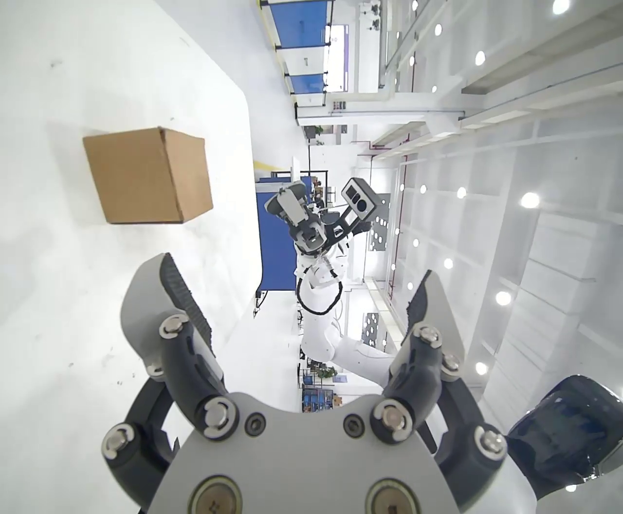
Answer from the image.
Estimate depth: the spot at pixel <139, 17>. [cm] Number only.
25
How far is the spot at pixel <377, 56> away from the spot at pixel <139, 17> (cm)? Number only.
869
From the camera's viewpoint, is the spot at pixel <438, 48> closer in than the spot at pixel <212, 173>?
No
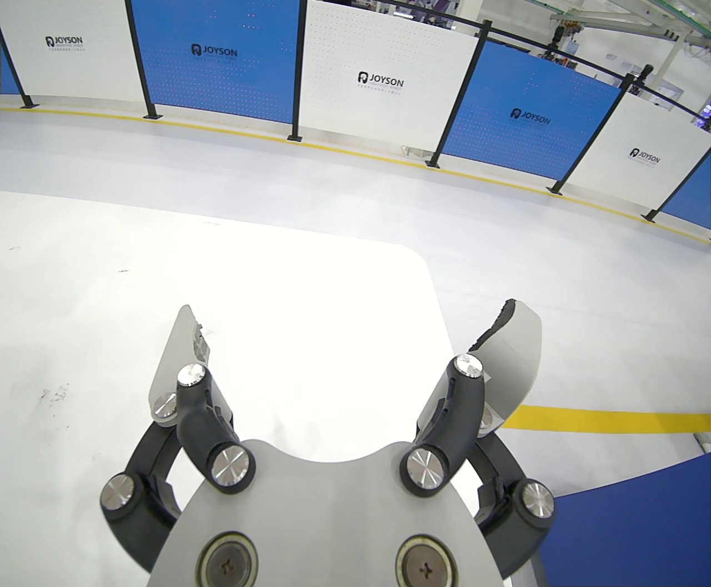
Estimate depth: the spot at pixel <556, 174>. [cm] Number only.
254
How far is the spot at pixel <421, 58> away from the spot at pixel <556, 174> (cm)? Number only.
180
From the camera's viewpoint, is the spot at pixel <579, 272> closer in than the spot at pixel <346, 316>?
No
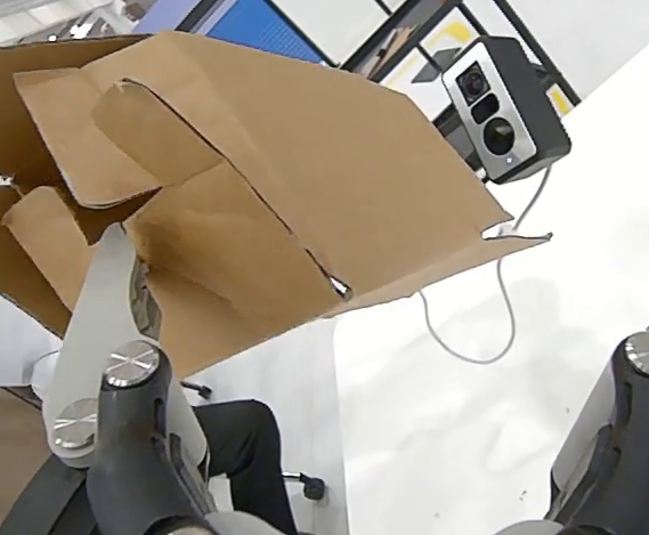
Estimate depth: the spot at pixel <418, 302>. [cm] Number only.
61
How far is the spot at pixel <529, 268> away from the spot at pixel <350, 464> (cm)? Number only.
25
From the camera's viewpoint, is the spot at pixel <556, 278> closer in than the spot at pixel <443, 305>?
Yes
